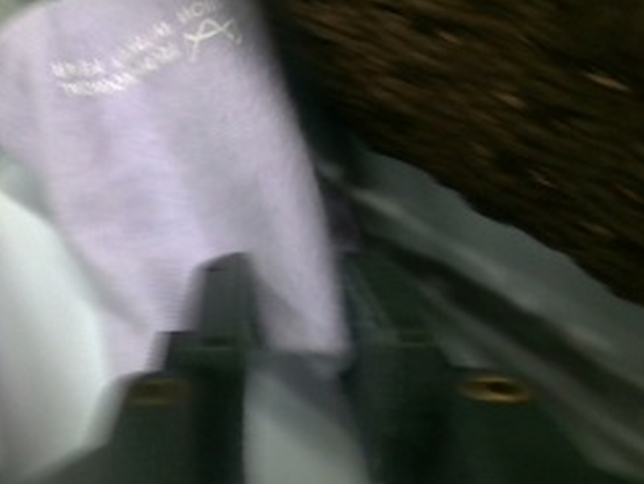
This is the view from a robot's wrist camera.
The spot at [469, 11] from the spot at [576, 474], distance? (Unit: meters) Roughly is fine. 0.07 meters.
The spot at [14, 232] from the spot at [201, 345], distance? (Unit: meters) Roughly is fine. 0.09 meters.
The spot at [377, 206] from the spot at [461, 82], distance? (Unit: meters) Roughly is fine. 0.03 meters.
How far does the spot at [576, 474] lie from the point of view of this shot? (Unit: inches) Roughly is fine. 2 inches.
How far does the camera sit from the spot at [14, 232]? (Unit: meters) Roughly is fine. 0.13 meters.
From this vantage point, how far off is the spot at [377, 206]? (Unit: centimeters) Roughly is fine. 13 centimeters.
